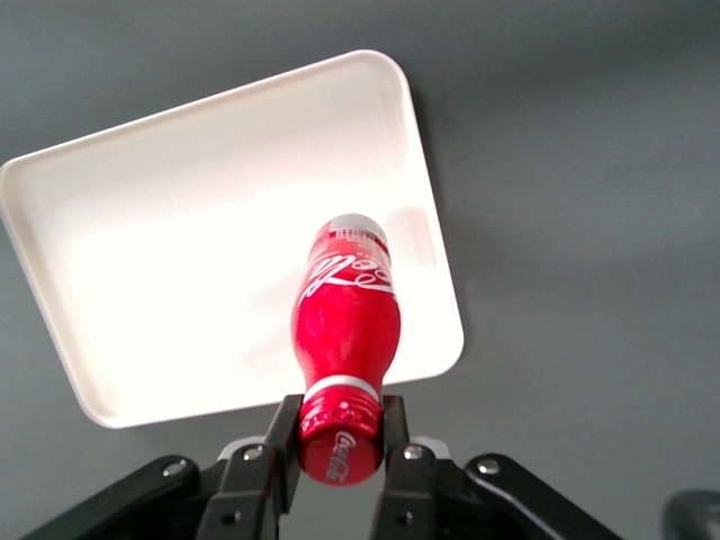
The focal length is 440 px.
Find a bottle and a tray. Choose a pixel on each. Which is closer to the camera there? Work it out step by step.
Bottle: at (345, 320), depth ≈ 15.8 cm
Tray: at (170, 260), depth ≈ 38.6 cm
Compare the depths: 15.8 < 38.6
Answer: bottle
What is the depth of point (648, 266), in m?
0.338
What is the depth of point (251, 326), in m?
0.390
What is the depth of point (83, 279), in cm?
40.1
